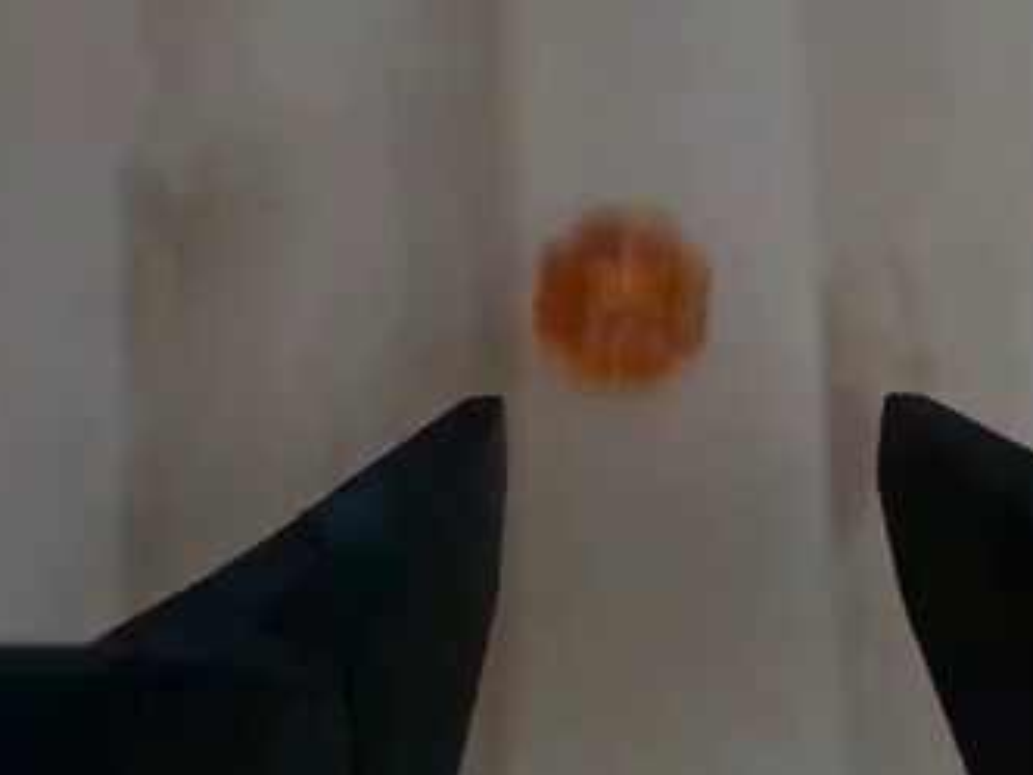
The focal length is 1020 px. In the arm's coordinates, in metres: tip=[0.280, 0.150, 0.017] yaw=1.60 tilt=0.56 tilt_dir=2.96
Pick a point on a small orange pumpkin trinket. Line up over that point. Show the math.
Small orange pumpkin trinket: at (620, 291)
Going straight down, the gripper lands at: (648, 433)
Error right in the picture ≈ -0.004 m
Error up in the picture ≈ 0.018 m
Picture right, in the arm's axes = (cos(yaw), sin(yaw)) = (cos(1.60), sin(1.60)) = (-0.029, 1.000)
Picture up, in the arm's axes = (-sin(yaw), cos(yaw)) = (-1.000, -0.029)
Move = error right * picture right + error up * picture up = -0.004 * (-0.029, 1.000) + 0.018 * (-1.000, -0.029) = (-0.018, -0.005) m
Goal = tip + move = (0.280, 0.150) + (-0.018, -0.005) = (0.262, 0.145) m
Distance to move = sqrt((-0.018)^2 + (-0.005)^2) = 0.019 m
Lined up before moving (within 0.02 m)? 0.019 < 0.02, so yes
